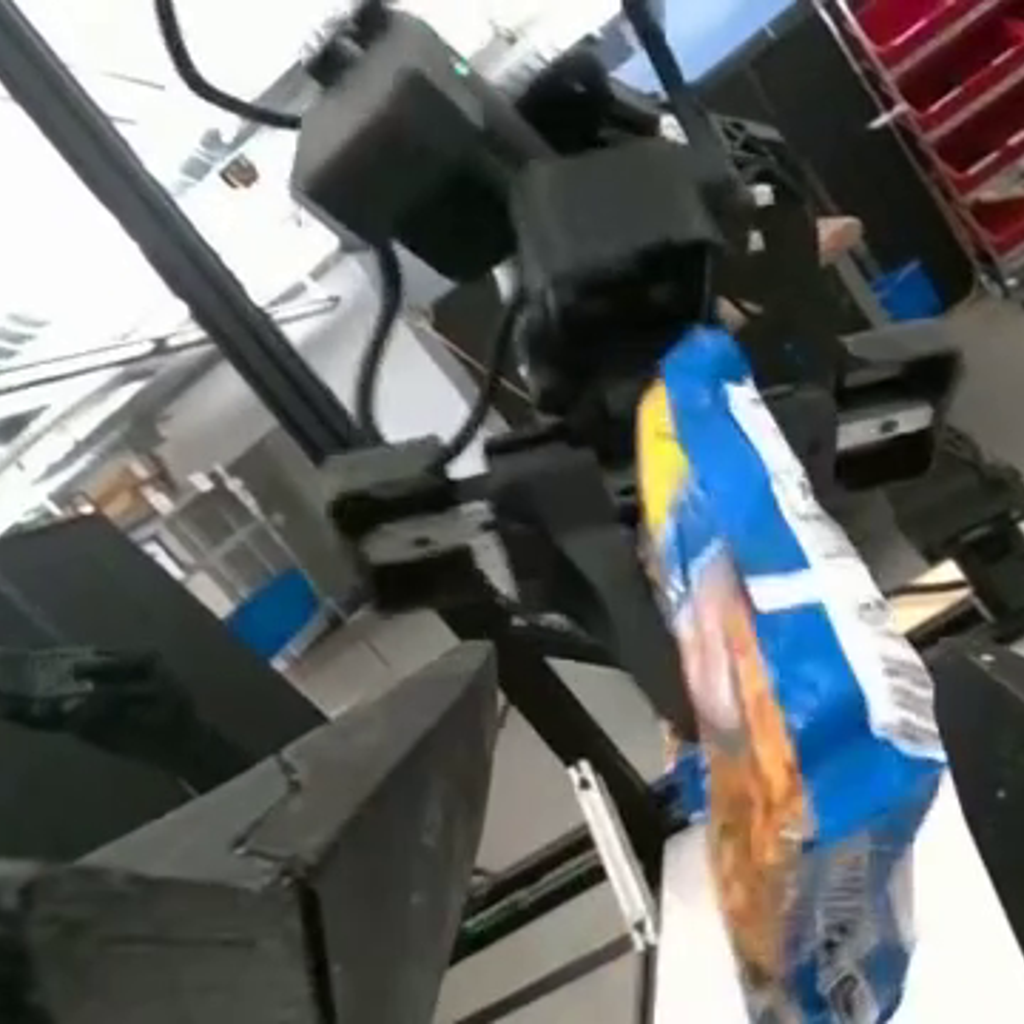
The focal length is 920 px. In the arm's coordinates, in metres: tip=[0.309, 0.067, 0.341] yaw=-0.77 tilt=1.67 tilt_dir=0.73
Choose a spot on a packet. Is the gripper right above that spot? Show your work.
Packet: at (792, 684)
Spot straight below the gripper: (809, 791)
Gap right in the picture ≈ 0.005 m
Gap up in the picture ≈ 0.011 m
Picture right, in the arm's axes = (cos(yaw), sin(yaw)) = (cos(-0.77), sin(-0.77)) = (0.718, -0.696)
Picture up, in the arm's axes = (-sin(yaw), cos(yaw)) = (0.696, 0.718)
Move = gap right × picture right + gap up × picture up = 0.005 × (0.718, -0.696) + 0.011 × (0.696, 0.718) = (0.011, 0.004) m
New position = tip + move = (0.309, 0.067) + (0.011, 0.004) = (0.320, 0.071) m
Length of the move = √(0.011² + 0.004²) = 0.012 m
Lined up (within 0.02 m)? 0.012 < 0.02, so yes
